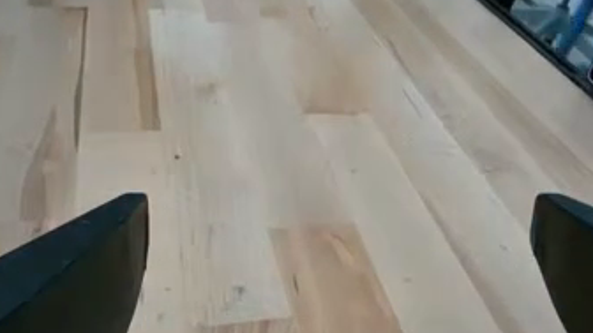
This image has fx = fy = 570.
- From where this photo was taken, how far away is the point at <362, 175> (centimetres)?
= 31.6
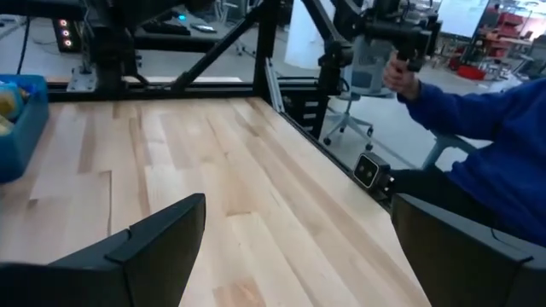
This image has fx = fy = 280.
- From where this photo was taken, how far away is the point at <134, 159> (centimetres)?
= 44.0
